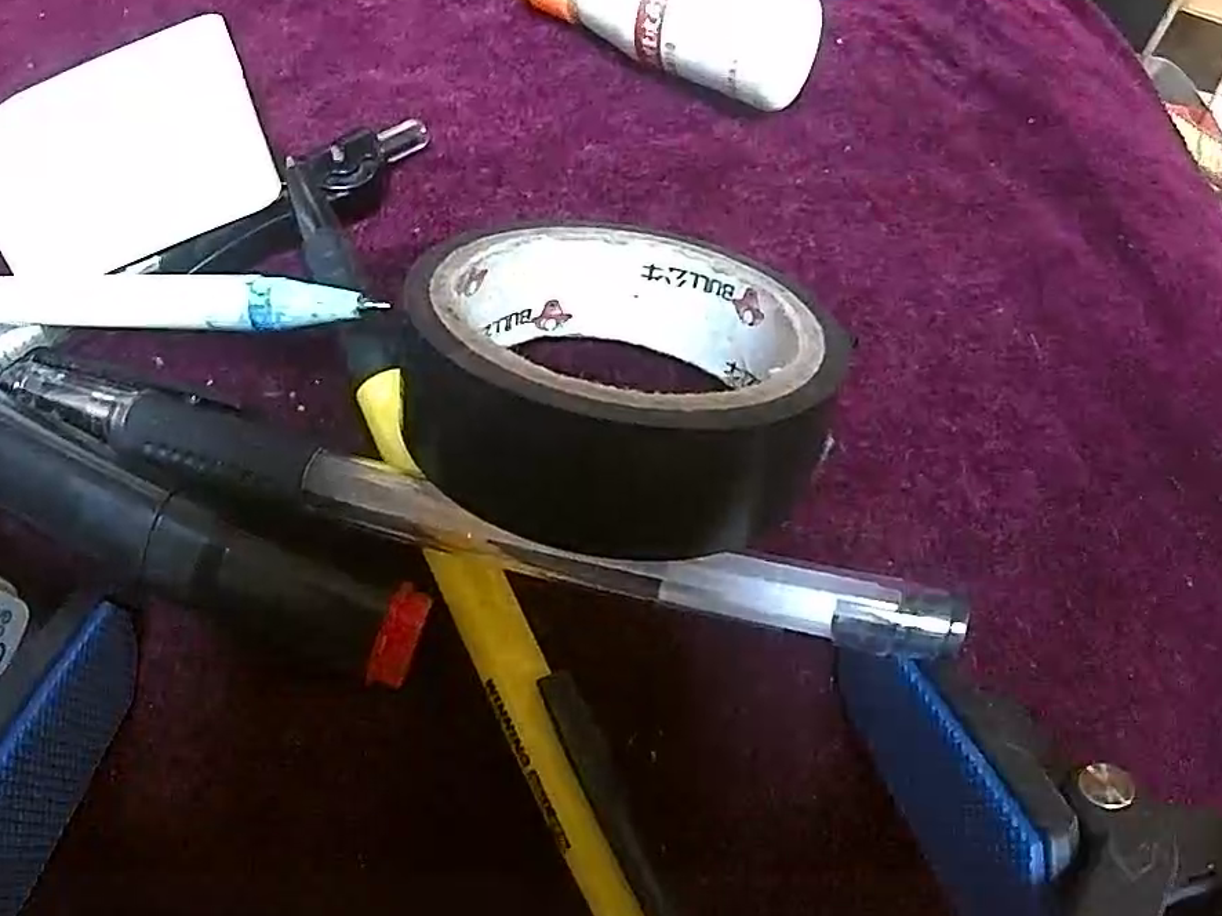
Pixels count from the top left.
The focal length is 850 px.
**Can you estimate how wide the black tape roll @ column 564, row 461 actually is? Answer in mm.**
About 50 mm.

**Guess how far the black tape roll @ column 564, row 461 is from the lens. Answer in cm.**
About 8.7 cm.

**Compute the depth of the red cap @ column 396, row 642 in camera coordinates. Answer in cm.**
About 10.1 cm.

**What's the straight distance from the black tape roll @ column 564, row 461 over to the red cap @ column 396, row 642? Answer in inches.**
About 1.4 in.

